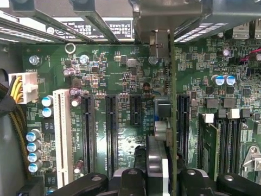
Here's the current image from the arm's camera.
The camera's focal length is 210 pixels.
Q: Work out how far the motherboard near x=113, y=86 is from the camera's viewpoint. Answer in a sentence.
A: That's 18.5cm.
Q: Between pixel x=196, y=3 and pixel x=140, y=130, what's closest to the camera? Tell me briefly.
A: Closer: pixel x=196, y=3
Q: I want to know how far pixel x=14, y=29 is from the camera. Tell me briefly.
A: Estimated at 11.1cm.
